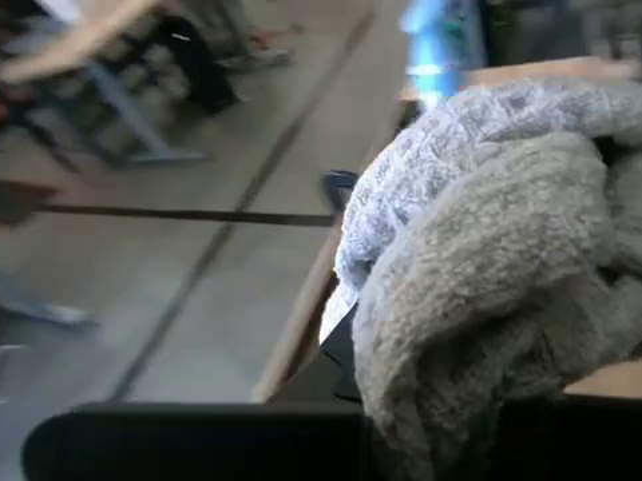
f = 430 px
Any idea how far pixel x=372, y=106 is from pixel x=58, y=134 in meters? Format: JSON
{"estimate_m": 2.91}
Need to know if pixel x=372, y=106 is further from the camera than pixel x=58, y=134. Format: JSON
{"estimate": false}
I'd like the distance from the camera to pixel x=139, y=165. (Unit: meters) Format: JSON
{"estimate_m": 3.29}
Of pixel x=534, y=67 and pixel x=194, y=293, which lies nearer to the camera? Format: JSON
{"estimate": "pixel x=534, y=67"}
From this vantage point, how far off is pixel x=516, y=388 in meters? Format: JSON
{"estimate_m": 0.06}
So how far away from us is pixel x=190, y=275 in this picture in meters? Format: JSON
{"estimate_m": 2.16}
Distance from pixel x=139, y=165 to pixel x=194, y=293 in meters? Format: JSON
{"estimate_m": 1.64}
